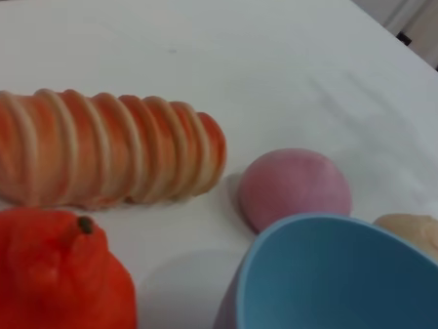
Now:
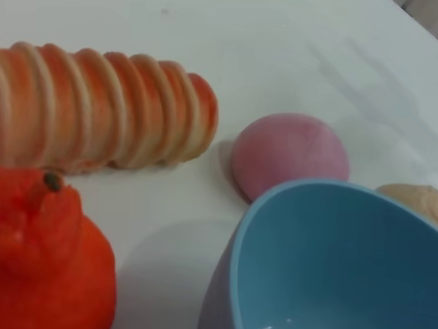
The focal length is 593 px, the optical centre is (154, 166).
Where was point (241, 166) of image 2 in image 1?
[249, 199]
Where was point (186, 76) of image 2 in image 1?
[196, 116]
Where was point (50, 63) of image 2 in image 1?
[71, 109]
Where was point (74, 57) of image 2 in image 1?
[92, 101]
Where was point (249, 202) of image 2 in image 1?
[255, 234]
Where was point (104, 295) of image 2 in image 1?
[128, 325]
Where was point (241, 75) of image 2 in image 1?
[246, 111]
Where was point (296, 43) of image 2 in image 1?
[298, 78]
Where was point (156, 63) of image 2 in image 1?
[168, 105]
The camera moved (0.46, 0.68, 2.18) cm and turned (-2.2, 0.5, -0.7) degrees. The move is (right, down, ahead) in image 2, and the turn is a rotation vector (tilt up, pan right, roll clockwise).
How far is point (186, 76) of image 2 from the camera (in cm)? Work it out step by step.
In image 1: (196, 116)
Lens distortion: small
With the camera's turn undone = (196, 116) rotated by (2.2, -0.5, 0.7) degrees = (192, 94)
Shift in y = 94 − 76 = 18 px
Pixels from centre = 94 − 166 = -72 px
Depth = (focal length × move down − pixels from centre × move ahead) ÷ shift = (593 × 0.68 − (-72) × 2.18) ÷ 18 = (403.24 − (-156.96)) ÷ 18 = 560.2 ÷ 18 = 31.1 cm
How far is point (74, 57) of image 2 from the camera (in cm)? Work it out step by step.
In image 1: (92, 101)
Lens distortion: small
With the camera's turn undone = (92, 101) rotated by (2.2, -0.5, 0.7) degrees = (87, 77)
Shift in y = 77 − 57 = 20 px
Pixels from centre = 77 − 166 = -89 px
Depth = (focal length × move down − pixels from centre × move ahead) ÷ shift = (593 × 0.68 − (-89) × 2.18) ÷ 20 = (403.24 − (-194.02)) ÷ 20 = 597.26 ÷ 20 = 29.9 cm
